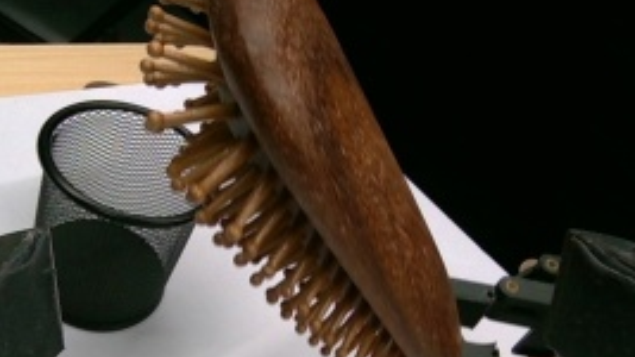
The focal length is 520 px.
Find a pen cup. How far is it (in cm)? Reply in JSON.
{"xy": [115, 215], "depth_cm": 22.7}
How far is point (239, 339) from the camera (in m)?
0.335
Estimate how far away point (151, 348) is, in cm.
30.4
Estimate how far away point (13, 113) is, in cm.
38.1
